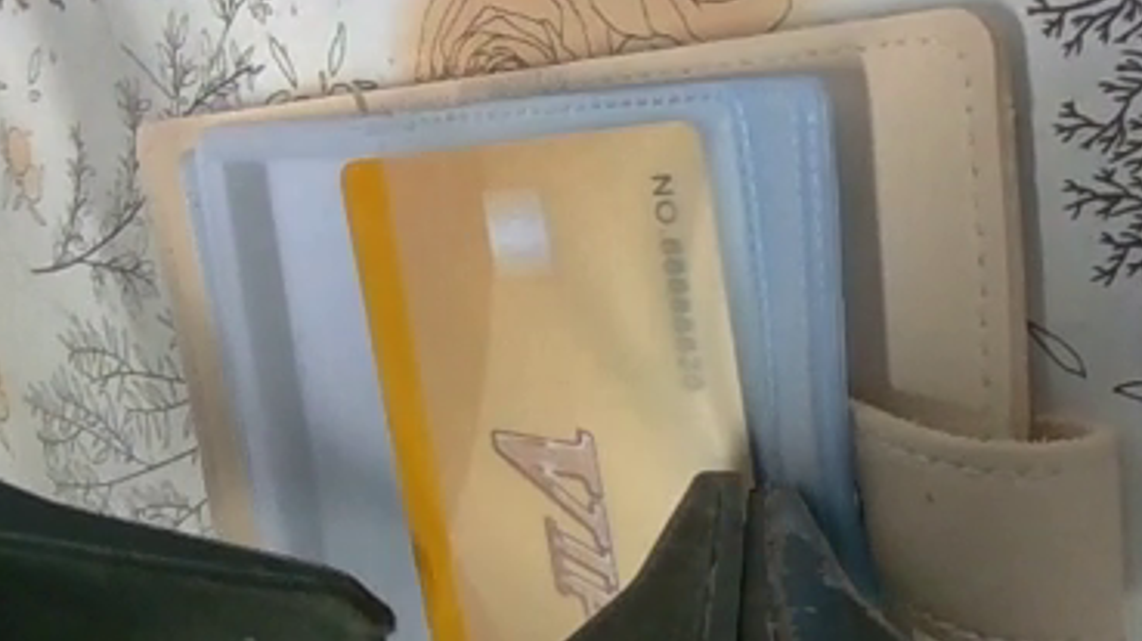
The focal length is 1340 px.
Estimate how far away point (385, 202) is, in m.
0.173
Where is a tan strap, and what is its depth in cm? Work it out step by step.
Location: (991, 515)
Edges: (868, 532), (1121, 532)
Size in the image = 1121 − 868 = 253 px
Actual size ≈ 2.6 cm
Distance = focal length × actual size ÷ size in the image = 1340 × 2.6 ÷ 253 = 13.8 cm
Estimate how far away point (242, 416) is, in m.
0.214
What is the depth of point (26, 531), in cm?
16.8
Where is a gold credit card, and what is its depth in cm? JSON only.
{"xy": [527, 239], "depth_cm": 15.9}
